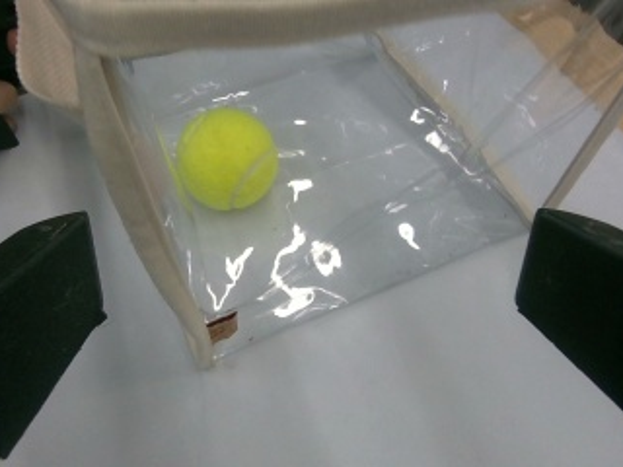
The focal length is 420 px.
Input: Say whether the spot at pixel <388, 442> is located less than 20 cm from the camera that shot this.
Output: No.
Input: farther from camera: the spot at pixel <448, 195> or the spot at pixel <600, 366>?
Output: The spot at pixel <448, 195> is the more distant one.
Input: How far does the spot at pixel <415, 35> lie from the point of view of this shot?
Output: Around 38.5 cm.
